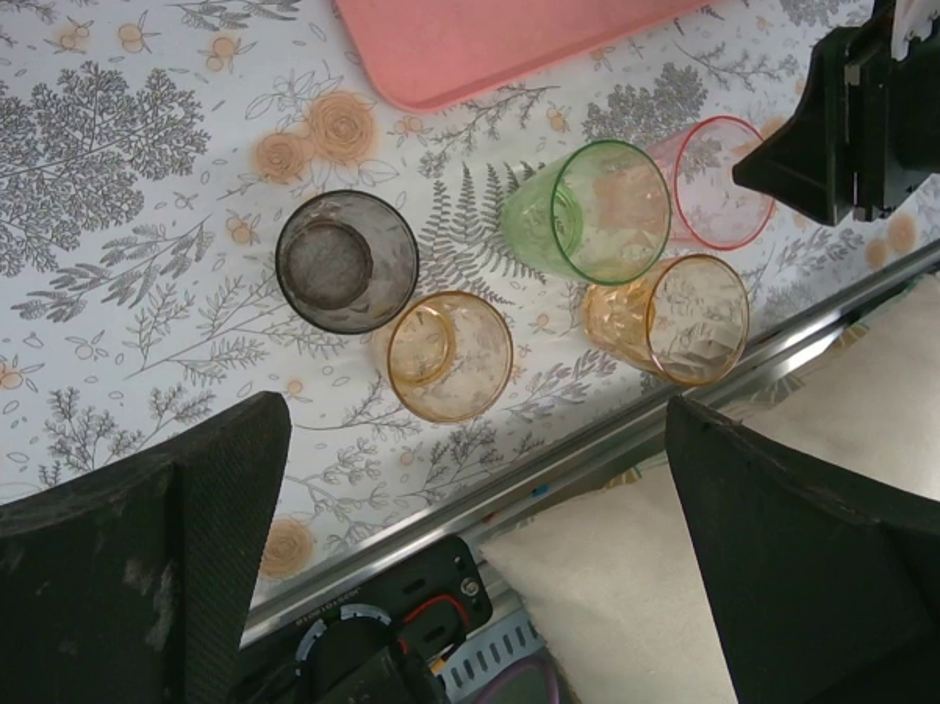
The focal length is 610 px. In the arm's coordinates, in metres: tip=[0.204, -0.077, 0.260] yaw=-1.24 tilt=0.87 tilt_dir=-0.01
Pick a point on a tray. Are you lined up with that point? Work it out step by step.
Tray: pixel (507, 16)
Spot straight below the gripper: (329, 336)
Offset right in the image ≈ 0.120 m
Offset up in the image ≈ 0.214 m
Image right, in the arm's axes = (cos(yaw), sin(yaw)) = (cos(-1.24), sin(-1.24)) = (0.325, -0.946)
Image up, in the arm's axes = (-sin(yaw), cos(yaw)) = (0.946, 0.325)
Move = offset right × image right + offset up × image up = 0.120 × (0.325, -0.946) + 0.214 × (0.946, 0.325) = (0.241, -0.044) m
Goal = tip + move = (0.204, -0.077) + (0.241, -0.044) = (0.445, -0.121) m
Length of the move = √(0.241² + (-0.044)²) = 0.245 m
Lined up (within 0.02 m)? 0.245 ≥ 0.02, so no
